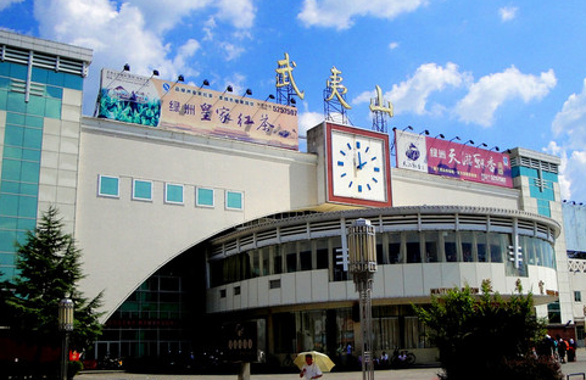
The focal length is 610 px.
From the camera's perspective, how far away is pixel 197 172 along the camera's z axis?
4386cm

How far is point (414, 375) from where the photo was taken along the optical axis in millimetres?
28512

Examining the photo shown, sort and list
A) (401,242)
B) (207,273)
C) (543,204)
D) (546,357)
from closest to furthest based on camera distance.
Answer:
(546,357) < (401,242) < (207,273) < (543,204)

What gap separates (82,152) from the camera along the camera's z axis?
40.4 meters

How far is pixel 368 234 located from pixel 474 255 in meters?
21.0

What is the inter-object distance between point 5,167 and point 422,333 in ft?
90.8

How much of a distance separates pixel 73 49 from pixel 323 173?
19766 mm

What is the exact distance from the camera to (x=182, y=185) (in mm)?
43190

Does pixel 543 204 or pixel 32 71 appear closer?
pixel 32 71

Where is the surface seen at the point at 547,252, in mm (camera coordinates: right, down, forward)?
(17937, 4417, 42313)

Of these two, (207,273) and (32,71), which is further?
(207,273)

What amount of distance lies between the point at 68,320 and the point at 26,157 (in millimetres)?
14704

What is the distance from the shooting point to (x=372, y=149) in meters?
49.8

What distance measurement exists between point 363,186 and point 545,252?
14.5 m

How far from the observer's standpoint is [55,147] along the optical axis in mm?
39368

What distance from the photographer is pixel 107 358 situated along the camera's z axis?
137 ft

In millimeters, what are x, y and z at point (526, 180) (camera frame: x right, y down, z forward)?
(24133, -946, 62193)

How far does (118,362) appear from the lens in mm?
41202

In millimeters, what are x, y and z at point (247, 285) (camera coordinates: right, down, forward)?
(-3075, 6546, 41755)

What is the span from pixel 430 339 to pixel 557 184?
178 ft

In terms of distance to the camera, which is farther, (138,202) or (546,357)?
(138,202)

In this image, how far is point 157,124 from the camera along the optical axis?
1701 inches

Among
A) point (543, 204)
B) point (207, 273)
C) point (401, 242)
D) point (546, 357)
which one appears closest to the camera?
point (546, 357)
